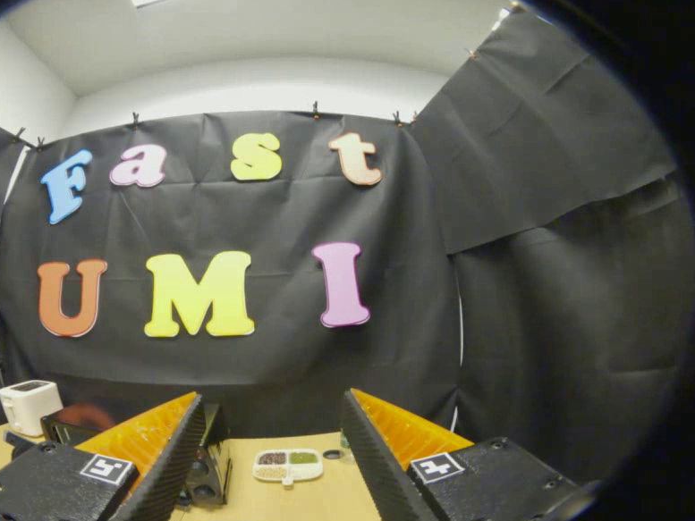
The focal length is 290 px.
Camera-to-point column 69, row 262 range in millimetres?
626
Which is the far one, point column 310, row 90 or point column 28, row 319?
point column 310, row 90
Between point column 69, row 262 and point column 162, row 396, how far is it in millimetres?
625
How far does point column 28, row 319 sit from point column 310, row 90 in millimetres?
1766
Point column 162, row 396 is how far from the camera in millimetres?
640
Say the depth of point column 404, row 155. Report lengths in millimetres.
1156
